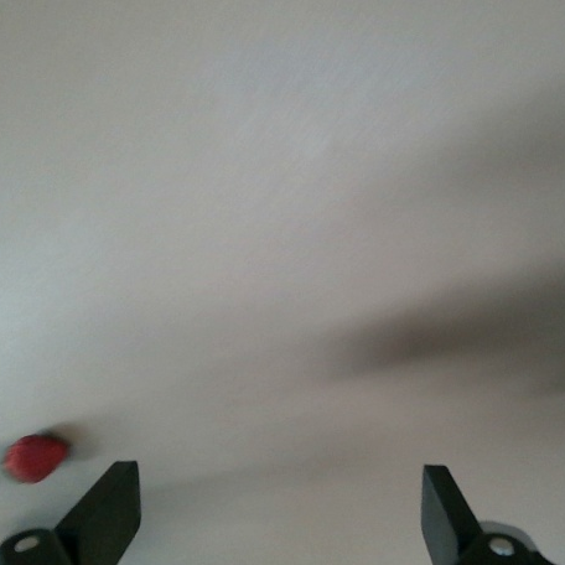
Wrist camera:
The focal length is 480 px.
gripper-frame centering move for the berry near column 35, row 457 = 18 cm to the left, 7 cm down.
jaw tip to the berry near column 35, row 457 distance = 24 cm.
